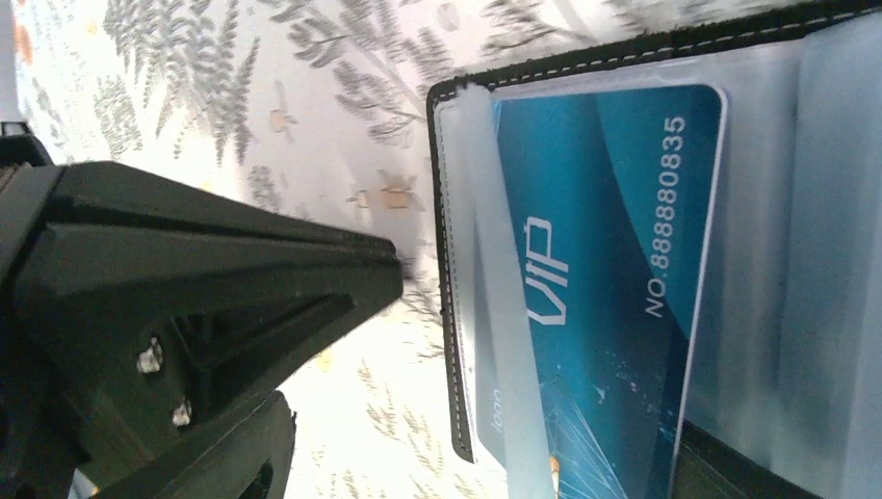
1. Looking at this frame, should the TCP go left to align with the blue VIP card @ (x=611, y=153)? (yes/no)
No
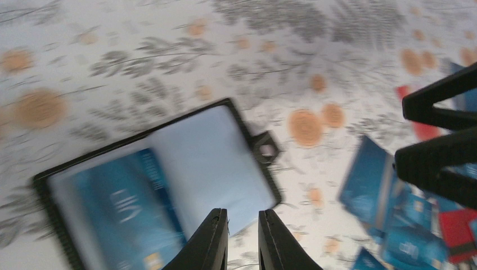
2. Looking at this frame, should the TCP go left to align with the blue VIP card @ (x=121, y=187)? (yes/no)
Yes
